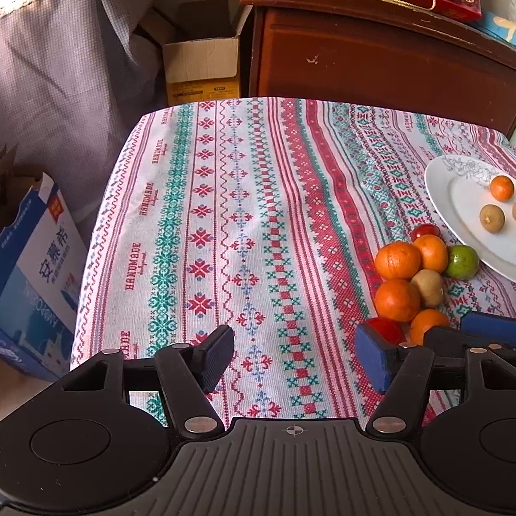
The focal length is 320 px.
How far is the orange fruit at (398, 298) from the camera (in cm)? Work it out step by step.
Physical span: about 2.8 cm
Endpoints: (392, 319), (404, 279)
Apparent span = sqrt((404 - 392)^2 + (319 - 279)^2) = 42 px
Distance from the camera = focal length * physical span / apparent span = 320 * 2.8 / 42 = 21.3 cm
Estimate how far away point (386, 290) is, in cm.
20.6
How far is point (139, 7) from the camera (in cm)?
34.2
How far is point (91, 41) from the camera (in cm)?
29.8
